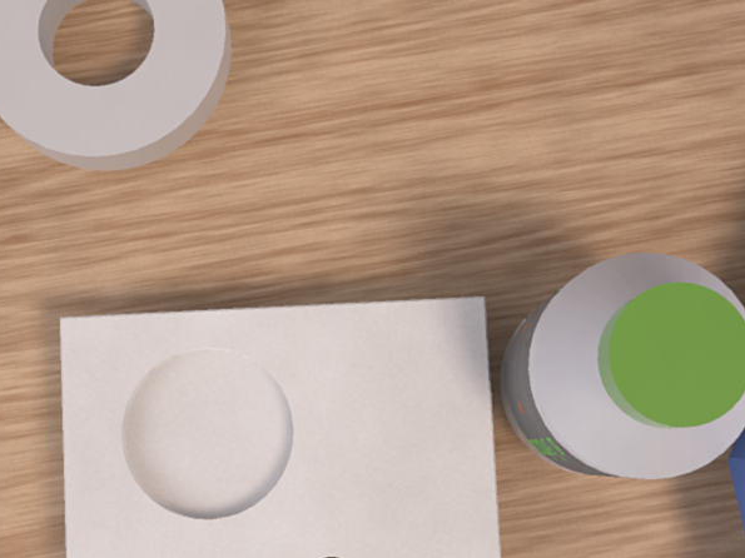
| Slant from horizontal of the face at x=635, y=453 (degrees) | 58 |
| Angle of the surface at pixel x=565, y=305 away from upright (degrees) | 32 |
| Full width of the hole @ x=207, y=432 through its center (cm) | 4.5 |
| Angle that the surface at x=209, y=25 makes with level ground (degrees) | 0 |
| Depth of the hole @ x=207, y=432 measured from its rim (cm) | 0.7 |
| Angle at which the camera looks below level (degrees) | 83 |
